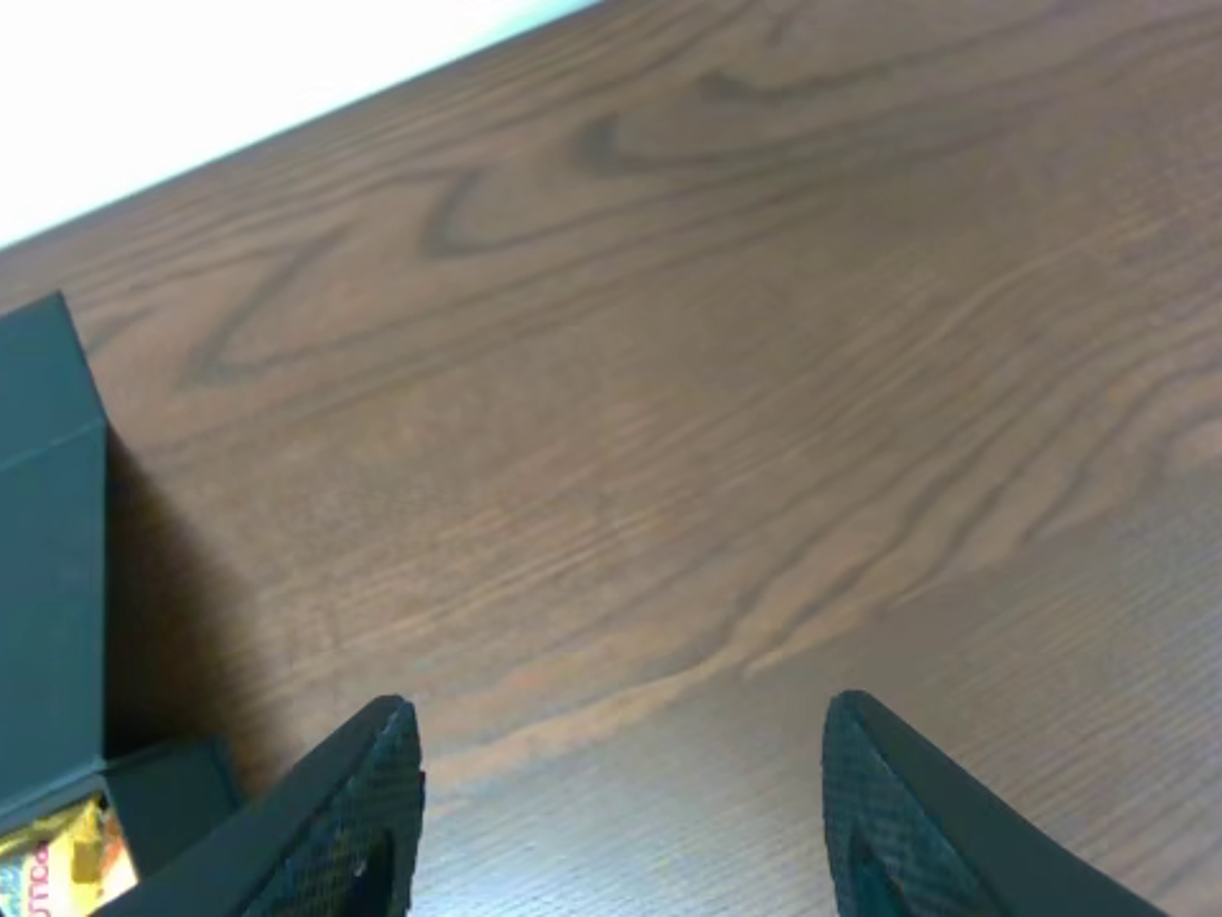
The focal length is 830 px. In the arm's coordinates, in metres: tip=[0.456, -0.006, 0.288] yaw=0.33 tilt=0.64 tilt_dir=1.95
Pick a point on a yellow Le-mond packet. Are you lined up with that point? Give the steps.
Yellow Le-mond packet: pixel (44, 862)
Spot straight below the gripper: (639, 666)
Offset right in the picture ≈ -0.251 m
Offset up in the picture ≈ -0.081 m
Picture right, in the arm's axes = (cos(yaw), sin(yaw)) = (cos(0.33), sin(0.33)) = (0.946, 0.324)
Picture up, in the arm's axes = (-sin(yaw), cos(yaw)) = (-0.324, 0.946)
Move = offset right * picture right + offset up * picture up = -0.251 * (0.946, 0.324) + (-0.081) * (-0.324, 0.946) = (-0.211, -0.158) m
New position = tip + move = (0.456, -0.006) + (-0.211, -0.158) = (0.245, -0.164) m
Length of the move = sqrt((-0.211)^2 + (-0.158)^2) = 0.264 m
Lined up (within 0.02 m)? 0.264 >= 0.02, so no
